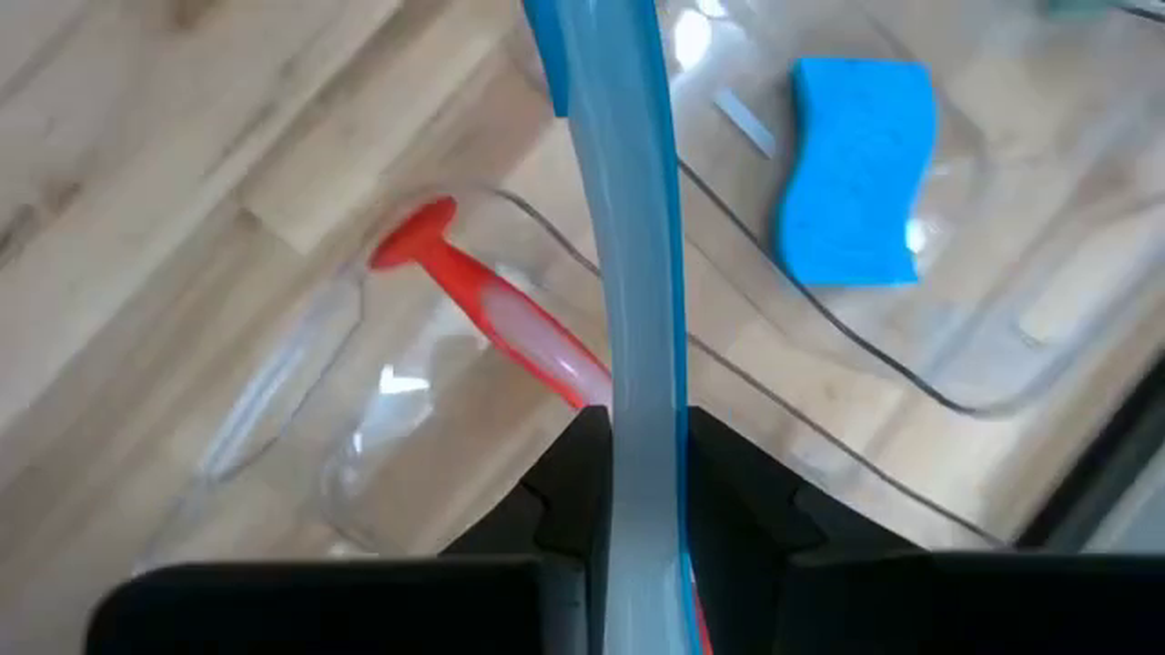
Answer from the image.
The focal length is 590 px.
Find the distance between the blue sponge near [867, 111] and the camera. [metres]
It's 0.272 m away.
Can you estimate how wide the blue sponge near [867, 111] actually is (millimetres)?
Probably around 60 mm.
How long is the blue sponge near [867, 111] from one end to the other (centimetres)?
It measures roughly 10.4 cm.
